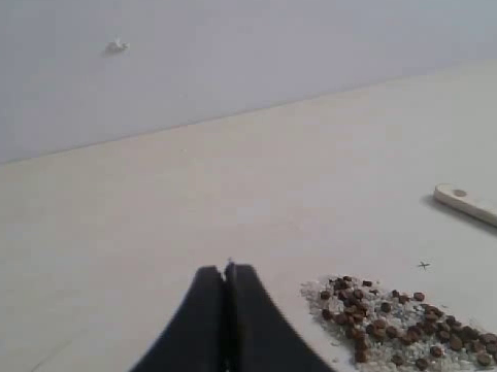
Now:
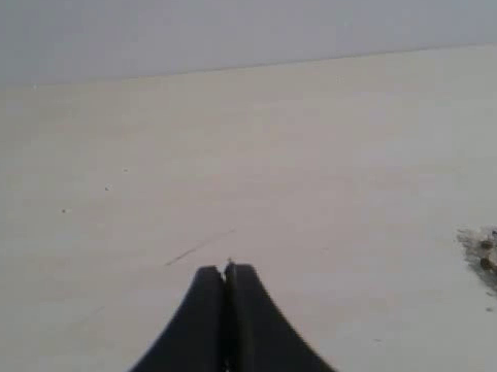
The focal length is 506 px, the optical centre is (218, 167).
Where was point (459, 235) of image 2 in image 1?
[302, 289]
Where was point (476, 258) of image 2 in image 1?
[318, 310]
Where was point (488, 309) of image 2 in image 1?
[334, 360]
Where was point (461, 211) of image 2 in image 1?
[301, 265]
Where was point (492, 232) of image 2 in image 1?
[328, 281]
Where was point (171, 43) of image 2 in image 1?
[5, 131]
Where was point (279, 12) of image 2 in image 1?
[116, 90]
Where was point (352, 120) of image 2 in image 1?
[197, 188]
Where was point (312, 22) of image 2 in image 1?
[149, 96]
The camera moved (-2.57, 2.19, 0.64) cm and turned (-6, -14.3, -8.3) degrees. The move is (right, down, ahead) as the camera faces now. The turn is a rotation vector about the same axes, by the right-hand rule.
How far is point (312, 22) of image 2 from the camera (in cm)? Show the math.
Match in image 1: (149, 96)
Lens distortion: small
Corrected for the turn = (149, 96) rotated by (6, 14.3, 8.3) degrees = (291, 41)
Disparity in x = 291 - 312 = -21 px
Pixels from centre = 291 - 218 = 73 px
Depth = (focal length * move right - pixels from centre * move ahead) / disparity = (506 * (-2.57) - 73 * 0.64) / (-21) = (-1300.42 - 46.72) / (-21) = -1347.14 / (-21) = 64.1 cm
